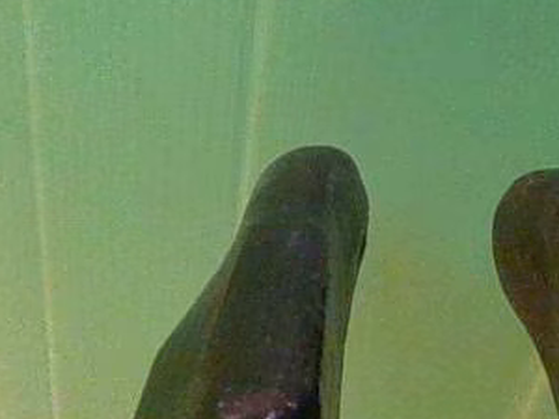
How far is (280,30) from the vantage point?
13.6 cm

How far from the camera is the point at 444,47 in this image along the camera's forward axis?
12.8 cm

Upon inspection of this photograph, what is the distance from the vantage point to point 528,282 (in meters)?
0.102

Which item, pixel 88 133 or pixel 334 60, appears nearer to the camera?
pixel 334 60

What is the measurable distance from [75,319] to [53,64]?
71 mm

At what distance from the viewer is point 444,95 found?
0.436 feet

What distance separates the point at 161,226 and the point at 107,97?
0.103ft

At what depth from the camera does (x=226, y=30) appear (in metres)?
0.140

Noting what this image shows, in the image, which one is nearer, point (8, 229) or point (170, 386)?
point (170, 386)

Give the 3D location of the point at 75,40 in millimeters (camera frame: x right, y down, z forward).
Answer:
(-40, -33, 152)

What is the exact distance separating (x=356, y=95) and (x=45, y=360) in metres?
0.122

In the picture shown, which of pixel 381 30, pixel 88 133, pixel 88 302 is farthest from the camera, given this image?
pixel 88 302

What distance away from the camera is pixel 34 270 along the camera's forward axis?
0.638ft

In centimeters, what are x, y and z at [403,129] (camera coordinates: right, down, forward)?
(2.3, -1.5, 13.9)

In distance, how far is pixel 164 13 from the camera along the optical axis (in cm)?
14.2

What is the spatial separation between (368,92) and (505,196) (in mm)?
36

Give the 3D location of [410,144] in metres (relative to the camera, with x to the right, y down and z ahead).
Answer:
(0.025, -0.012, 0.140)

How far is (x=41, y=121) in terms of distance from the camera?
0.167 m

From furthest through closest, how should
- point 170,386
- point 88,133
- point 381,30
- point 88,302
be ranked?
point 88,302 > point 88,133 > point 381,30 > point 170,386

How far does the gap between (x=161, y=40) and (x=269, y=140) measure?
0.092 feet

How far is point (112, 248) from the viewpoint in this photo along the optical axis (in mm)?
181

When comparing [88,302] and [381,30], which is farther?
[88,302]

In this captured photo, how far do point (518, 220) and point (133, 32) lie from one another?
82mm
